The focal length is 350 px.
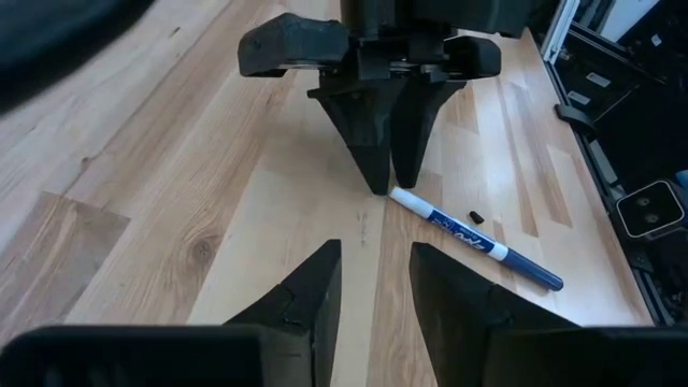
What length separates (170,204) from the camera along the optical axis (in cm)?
18.0

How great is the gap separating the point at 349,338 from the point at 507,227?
16.2cm

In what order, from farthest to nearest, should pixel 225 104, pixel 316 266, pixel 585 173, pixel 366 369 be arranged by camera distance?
pixel 585 173 > pixel 225 104 > pixel 366 369 > pixel 316 266

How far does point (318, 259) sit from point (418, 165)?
168 mm

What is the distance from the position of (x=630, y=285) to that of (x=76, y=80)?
42.5 centimetres

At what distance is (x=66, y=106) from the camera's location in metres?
0.190

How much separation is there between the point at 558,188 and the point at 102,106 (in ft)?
1.210

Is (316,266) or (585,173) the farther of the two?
(585,173)

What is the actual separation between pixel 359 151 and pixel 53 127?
16.8 centimetres

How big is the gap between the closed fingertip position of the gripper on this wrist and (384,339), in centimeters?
9.1

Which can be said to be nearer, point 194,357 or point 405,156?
point 194,357

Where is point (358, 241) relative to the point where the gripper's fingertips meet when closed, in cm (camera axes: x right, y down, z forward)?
(-0.3, 0.8, 10.1)

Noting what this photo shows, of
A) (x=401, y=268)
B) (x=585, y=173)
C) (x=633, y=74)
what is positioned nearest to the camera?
(x=401, y=268)

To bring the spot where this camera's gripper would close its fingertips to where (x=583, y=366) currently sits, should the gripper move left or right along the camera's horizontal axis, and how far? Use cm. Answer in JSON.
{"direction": "right", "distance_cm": 1.8}

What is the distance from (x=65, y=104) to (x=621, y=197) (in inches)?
17.68

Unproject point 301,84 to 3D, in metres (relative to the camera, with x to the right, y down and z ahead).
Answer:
(-0.036, -0.089, 0.277)

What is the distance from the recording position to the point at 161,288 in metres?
0.156

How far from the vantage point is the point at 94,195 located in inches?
6.66

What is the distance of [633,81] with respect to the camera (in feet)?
2.061

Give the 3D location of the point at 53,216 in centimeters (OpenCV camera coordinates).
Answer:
(-13.3, 0.9, 15.7)

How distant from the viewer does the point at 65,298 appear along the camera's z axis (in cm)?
14.1

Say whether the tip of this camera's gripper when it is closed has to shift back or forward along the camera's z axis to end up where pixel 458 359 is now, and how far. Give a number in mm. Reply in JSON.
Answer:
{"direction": "back", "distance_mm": 36}

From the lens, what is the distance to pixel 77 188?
0.168 meters

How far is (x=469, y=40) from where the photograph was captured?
0.231m

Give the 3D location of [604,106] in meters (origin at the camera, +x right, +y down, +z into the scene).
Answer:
(0.499, -0.173, 0.665)

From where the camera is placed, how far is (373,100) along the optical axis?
197 mm
